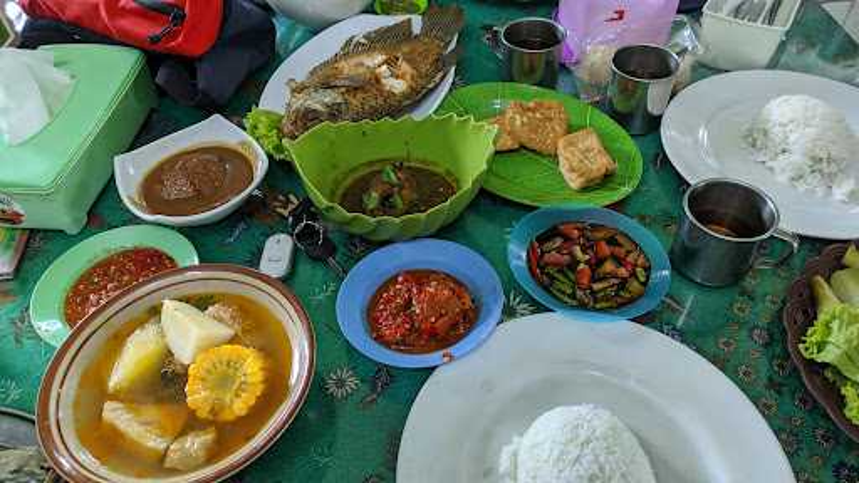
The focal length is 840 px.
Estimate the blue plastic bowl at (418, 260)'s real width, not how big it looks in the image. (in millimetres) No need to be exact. about 122 mm
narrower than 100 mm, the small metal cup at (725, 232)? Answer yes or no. yes
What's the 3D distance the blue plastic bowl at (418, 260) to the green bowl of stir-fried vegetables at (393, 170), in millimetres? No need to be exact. about 95 mm
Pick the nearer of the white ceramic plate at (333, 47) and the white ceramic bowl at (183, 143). the white ceramic bowl
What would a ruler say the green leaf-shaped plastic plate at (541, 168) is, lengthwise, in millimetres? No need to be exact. about 180 mm
